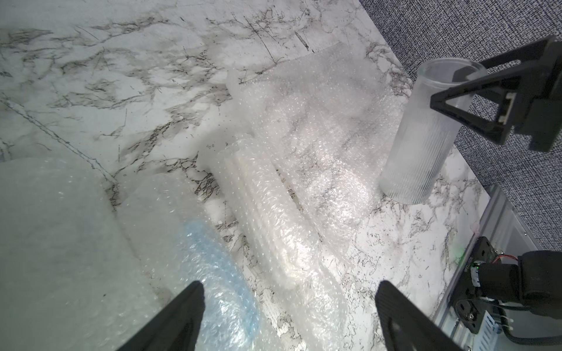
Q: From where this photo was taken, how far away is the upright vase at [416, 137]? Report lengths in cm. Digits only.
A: 25.3
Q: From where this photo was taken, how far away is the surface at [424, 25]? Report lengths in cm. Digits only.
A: 52.4
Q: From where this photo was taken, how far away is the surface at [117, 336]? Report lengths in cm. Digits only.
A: 14.1
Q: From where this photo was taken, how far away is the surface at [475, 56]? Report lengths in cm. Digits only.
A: 48.2
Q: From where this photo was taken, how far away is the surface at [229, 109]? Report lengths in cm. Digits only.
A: 30.7
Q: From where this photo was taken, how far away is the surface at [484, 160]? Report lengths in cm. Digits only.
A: 55.6
